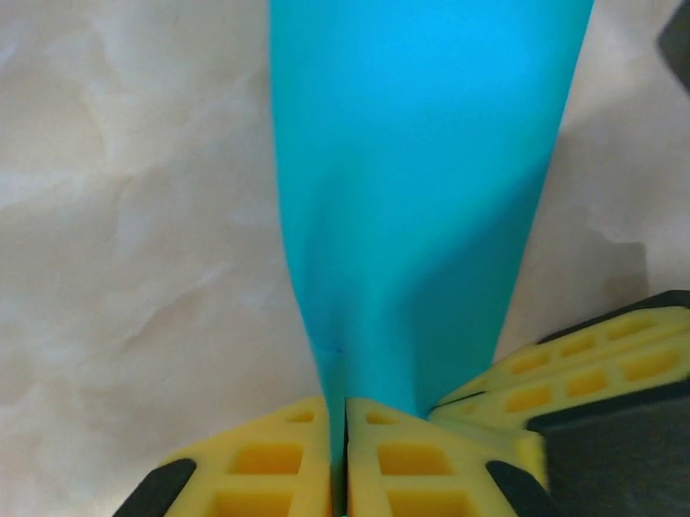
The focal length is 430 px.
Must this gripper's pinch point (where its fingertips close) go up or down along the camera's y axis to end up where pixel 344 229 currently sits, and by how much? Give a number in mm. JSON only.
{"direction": "up", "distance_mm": 42}

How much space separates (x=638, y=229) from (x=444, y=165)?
6.4 centimetres

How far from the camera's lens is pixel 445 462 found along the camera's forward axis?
0.066 metres

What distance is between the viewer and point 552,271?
4.69 inches

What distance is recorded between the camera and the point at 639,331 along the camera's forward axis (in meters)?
0.094

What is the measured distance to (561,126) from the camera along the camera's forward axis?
116 mm

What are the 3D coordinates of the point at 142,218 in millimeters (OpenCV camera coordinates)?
(-45, -10, 98)

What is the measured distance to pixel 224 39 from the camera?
98 millimetres

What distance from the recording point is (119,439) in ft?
0.330

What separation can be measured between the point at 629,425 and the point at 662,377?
0.048 ft

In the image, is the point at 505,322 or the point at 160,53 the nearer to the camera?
the point at 160,53

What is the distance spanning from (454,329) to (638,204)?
0.067 metres

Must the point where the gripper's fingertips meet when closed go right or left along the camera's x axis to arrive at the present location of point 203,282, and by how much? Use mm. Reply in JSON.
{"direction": "left", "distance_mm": 33}

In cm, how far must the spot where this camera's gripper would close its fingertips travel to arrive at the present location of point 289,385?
1.9

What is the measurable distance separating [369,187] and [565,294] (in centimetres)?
6.5

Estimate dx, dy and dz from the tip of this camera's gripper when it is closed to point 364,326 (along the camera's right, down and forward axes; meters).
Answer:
(0.006, -0.018, 0.016)

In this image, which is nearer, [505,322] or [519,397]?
[519,397]

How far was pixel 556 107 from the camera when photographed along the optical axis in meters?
0.115

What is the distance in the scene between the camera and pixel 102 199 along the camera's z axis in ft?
0.314

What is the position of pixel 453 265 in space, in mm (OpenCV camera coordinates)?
(31, 1, 113)

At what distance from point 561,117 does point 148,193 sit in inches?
4.31

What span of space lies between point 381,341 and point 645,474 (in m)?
0.059

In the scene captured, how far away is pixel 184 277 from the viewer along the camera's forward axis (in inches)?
3.95

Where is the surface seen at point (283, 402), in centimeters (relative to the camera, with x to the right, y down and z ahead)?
(-1.4, 3.6, 10.7)
